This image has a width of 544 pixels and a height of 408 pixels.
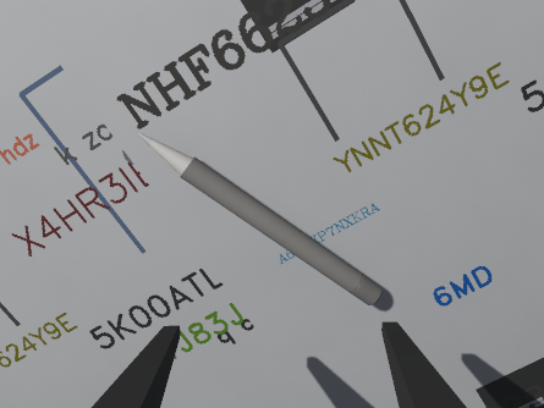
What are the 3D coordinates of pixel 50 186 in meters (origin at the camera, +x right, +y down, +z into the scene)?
(-0.101, -0.008, 0.232)

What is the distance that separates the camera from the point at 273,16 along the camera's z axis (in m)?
0.199

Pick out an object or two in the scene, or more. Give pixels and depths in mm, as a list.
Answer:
- marker [268, 222]: 221 mm

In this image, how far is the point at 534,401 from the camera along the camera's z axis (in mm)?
262

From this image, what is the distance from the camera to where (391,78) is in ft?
0.674

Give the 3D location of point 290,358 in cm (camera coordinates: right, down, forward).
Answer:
(1.0, 8.0, 25.9)

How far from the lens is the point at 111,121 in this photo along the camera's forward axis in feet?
0.719

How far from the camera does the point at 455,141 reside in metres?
0.213

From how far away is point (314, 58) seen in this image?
20.4 centimetres

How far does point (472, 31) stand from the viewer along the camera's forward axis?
0.644 ft

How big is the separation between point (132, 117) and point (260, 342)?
12.8 centimetres

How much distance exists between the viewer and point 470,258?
0.766 ft
